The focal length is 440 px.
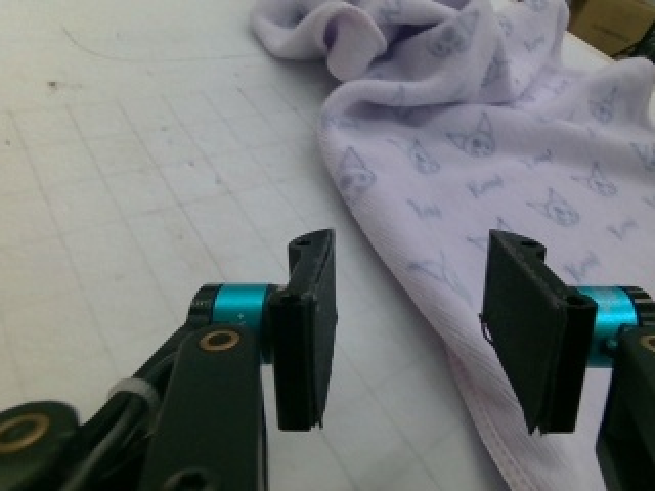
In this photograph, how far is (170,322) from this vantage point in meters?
0.140

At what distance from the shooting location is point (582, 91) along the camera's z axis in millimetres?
303

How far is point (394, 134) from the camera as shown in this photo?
0.745 feet

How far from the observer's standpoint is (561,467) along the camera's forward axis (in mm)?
106

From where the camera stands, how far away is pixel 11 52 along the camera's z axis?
0.212 metres

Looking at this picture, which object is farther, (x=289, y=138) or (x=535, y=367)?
(x=289, y=138)

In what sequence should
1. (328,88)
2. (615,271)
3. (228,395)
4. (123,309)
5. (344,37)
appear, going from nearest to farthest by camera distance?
(228,395), (123,309), (615,271), (344,37), (328,88)

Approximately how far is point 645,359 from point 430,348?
96 mm

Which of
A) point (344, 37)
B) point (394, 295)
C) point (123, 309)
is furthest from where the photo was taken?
point (344, 37)

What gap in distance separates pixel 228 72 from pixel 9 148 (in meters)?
0.112

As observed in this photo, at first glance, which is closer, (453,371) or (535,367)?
(535,367)

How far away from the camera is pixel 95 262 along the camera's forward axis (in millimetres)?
148

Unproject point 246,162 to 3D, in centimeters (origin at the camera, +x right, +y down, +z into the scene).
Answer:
(-3.5, -3.6, 19.7)

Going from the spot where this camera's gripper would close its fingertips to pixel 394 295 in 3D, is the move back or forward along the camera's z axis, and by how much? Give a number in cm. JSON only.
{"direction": "forward", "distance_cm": 5.5}

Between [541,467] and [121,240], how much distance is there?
0.473 ft

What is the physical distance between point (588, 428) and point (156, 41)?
0.883 feet

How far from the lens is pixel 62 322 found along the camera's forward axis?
0.133 m

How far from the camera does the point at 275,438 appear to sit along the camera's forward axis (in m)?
0.123

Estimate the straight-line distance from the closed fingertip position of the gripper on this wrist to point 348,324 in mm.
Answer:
49

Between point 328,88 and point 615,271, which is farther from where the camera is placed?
point 328,88

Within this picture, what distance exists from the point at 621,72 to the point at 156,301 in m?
0.348

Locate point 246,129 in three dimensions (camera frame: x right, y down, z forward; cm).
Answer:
(-3.8, -5.5, 21.4)

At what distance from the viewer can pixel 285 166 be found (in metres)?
0.202

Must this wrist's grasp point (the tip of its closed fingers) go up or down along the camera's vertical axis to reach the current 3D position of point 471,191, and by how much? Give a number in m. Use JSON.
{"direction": "up", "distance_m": 0.033}

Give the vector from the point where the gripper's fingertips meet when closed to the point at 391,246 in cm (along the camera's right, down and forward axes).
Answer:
(0.4, -0.6, 5.5)

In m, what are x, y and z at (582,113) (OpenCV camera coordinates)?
(0.182, -0.095, 0.300)
